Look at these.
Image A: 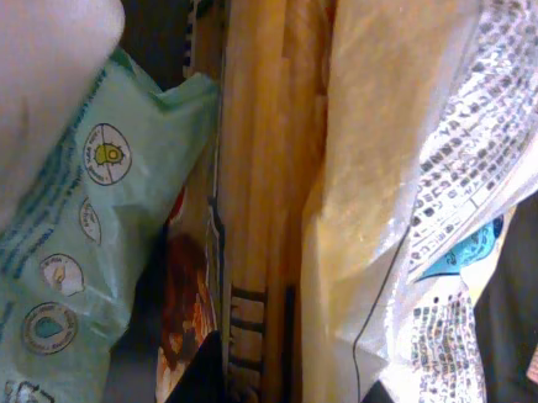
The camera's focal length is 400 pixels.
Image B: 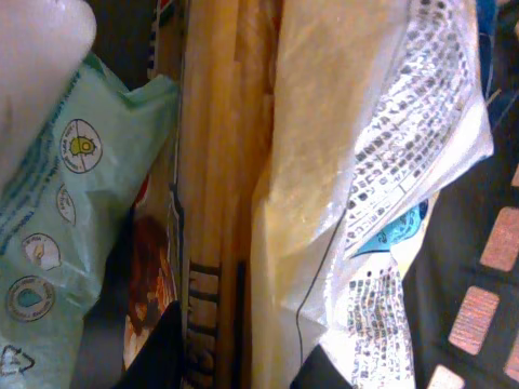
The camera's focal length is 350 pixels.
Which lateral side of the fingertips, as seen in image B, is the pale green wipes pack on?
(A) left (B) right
(A)
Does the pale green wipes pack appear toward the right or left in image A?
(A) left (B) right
(A)
